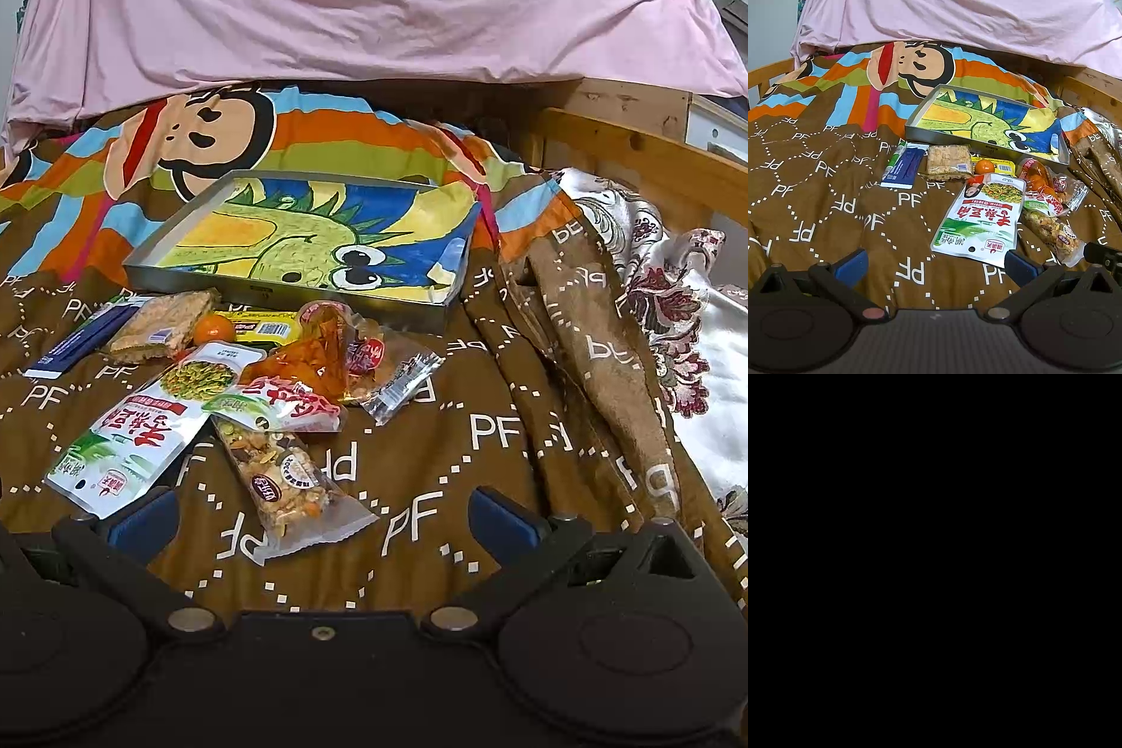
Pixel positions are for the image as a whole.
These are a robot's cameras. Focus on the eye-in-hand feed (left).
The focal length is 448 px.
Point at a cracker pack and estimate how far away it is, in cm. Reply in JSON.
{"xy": [163, 325], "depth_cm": 36.2}
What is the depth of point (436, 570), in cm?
17.5
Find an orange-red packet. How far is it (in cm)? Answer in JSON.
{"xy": [318, 360], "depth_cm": 28.5}
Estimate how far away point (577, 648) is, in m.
0.044
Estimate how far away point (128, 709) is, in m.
0.037
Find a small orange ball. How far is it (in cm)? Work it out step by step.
Location: (214, 328)
Edge pixels: (193, 330), (234, 325)
Size in pixels = sqrt((234 - 193)^2 + (330 - 325)^2) = 41 px
Physical size ≈ 3.3 cm
Distance = focal length * physical size / size in pixels = 448 * 3.3 / 41 = 36.1 cm
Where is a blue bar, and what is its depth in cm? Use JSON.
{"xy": [85, 342], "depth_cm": 36.0}
